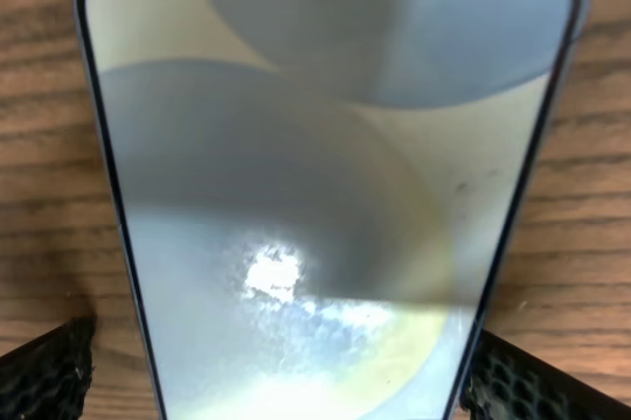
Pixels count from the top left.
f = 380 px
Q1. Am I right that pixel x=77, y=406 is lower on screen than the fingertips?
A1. Yes.

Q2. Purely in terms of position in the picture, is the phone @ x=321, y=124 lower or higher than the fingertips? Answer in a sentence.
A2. The phone @ x=321, y=124 is higher in the picture.

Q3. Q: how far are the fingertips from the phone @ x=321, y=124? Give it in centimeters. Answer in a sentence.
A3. The gap from the gripper tips to the phone @ x=321, y=124 is around 5.6 cm.

